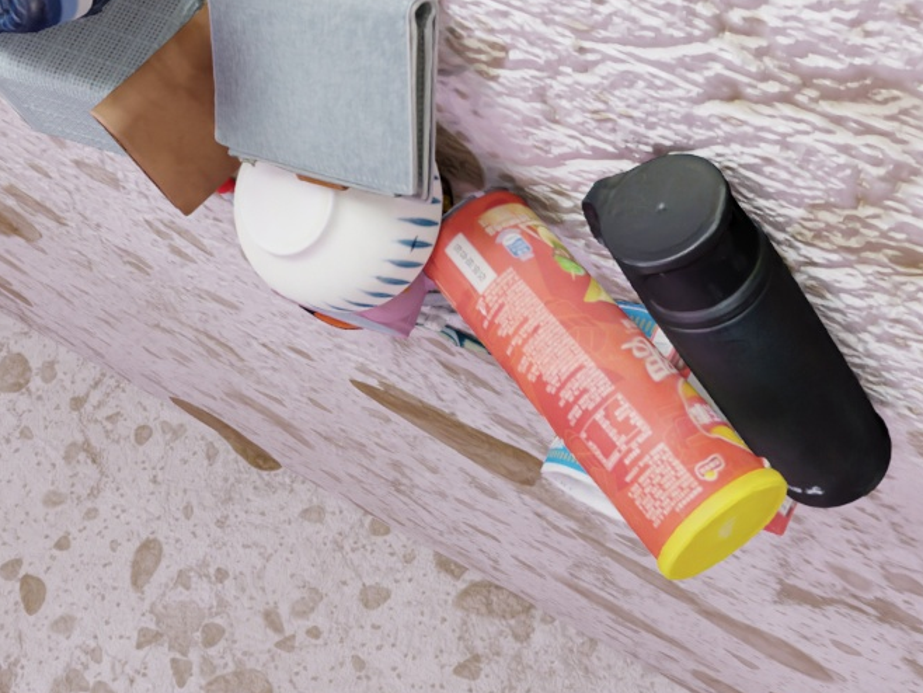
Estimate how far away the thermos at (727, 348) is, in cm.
64.0
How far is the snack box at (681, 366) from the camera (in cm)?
73.4
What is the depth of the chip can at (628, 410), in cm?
65.3
